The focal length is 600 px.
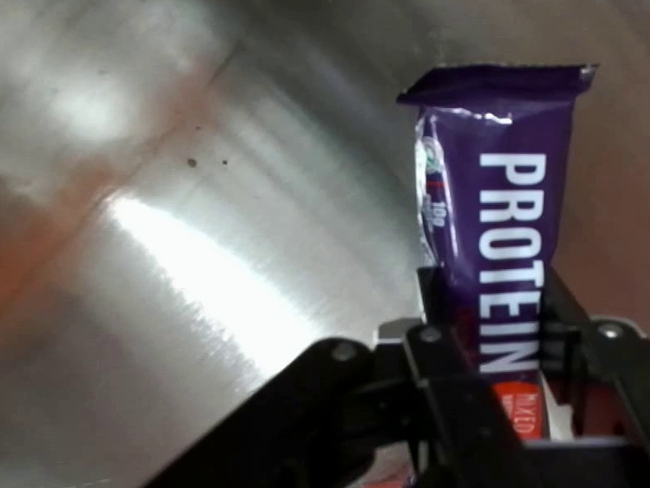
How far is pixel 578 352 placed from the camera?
0.121 meters

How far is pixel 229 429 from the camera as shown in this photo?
3.96 inches

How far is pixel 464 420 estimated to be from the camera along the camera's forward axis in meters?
0.091

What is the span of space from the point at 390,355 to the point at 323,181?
73mm

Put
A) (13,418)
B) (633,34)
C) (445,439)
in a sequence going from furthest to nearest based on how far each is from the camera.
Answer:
(13,418) > (633,34) > (445,439)

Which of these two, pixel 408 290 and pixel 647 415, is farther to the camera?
pixel 408 290

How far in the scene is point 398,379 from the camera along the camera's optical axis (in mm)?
120

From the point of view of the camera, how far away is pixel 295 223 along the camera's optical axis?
0.624ft

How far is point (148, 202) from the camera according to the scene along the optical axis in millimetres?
192

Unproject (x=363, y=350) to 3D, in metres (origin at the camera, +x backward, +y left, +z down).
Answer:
(-0.121, -0.008, 0.022)

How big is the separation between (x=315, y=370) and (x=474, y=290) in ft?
0.151

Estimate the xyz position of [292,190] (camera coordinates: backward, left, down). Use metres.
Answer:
(-0.188, 0.010, -0.016)

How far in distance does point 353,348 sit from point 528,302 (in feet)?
0.156

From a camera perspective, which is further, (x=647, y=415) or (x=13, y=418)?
(x=13, y=418)

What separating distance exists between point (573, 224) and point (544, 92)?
0.235 ft

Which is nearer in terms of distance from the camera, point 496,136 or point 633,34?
point 496,136

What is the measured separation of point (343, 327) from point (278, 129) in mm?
66

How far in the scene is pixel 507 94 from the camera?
0.126m

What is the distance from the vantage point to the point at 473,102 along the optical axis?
0.415 ft

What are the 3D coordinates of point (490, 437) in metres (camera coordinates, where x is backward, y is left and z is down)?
(-0.088, -0.025, 0.029)

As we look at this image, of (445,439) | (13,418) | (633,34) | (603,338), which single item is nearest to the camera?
(445,439)

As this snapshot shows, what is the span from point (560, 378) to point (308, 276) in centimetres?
8.7

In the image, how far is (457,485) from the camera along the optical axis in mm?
77
